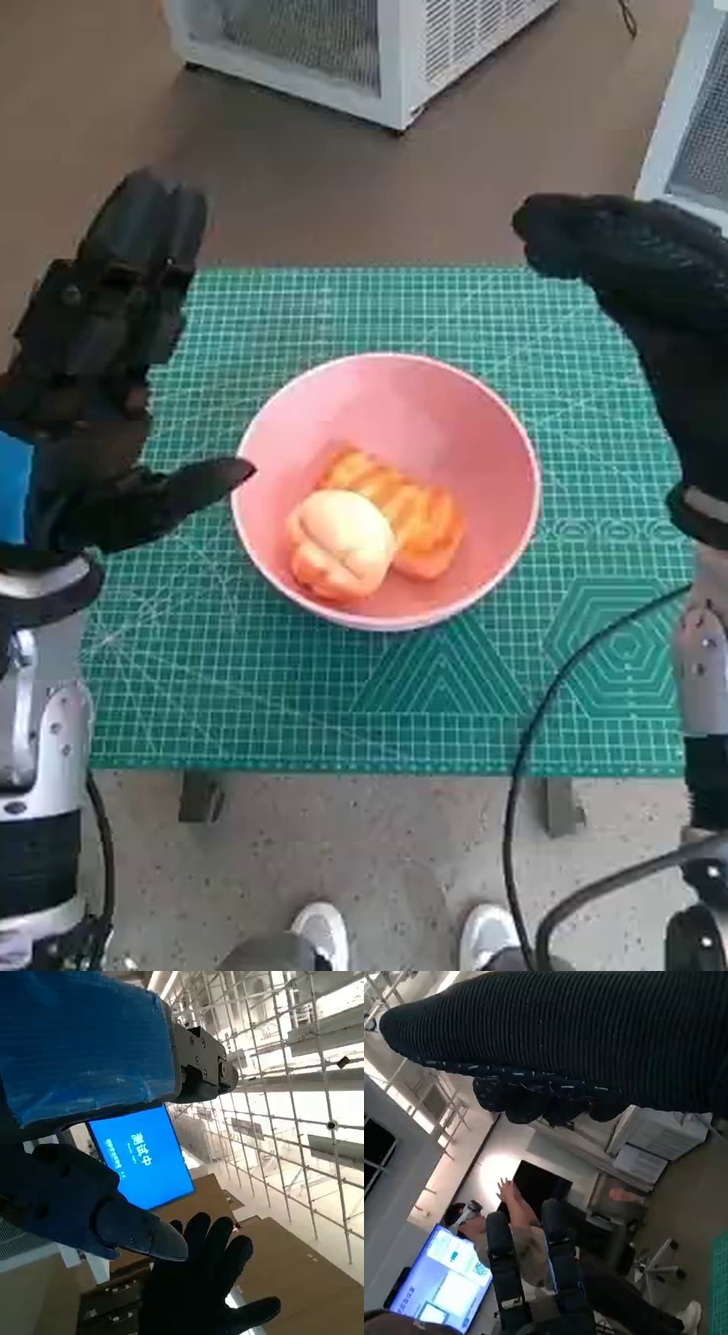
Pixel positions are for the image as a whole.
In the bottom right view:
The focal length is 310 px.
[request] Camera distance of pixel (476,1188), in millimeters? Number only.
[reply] 4199
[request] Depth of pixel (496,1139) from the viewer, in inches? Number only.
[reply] 176.2
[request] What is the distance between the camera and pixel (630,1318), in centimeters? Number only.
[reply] 159.3
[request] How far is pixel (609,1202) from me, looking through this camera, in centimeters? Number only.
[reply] 404.0
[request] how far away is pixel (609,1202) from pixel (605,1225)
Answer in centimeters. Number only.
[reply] 130.0
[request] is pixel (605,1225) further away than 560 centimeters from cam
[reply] No
